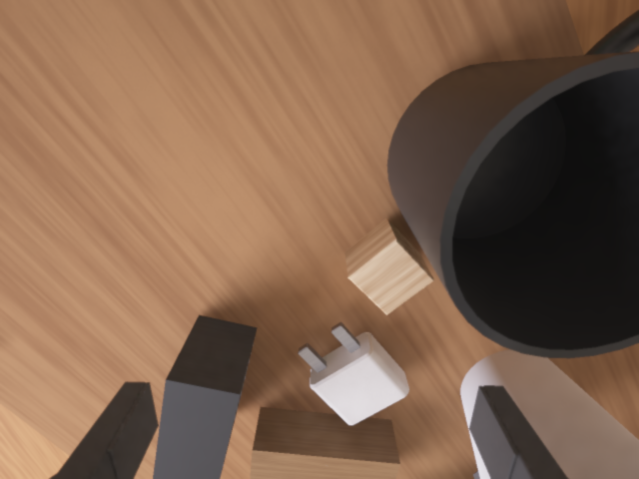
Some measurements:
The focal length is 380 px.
measured distance point (519, 52) to the block at pixel (386, 266) = 10.1 cm
the plug at pixel (355, 375) → the mug at pixel (531, 196) length = 12.0 cm
the plug at pixel (355, 375) camera distance = 19.4 cm
lens-to-block at pixel (386, 266) distance = 16.0 cm
distance camera to the cup at pixel (556, 416) = 16.1 cm
point (177, 119) depth from viewpoint = 16.2 cm
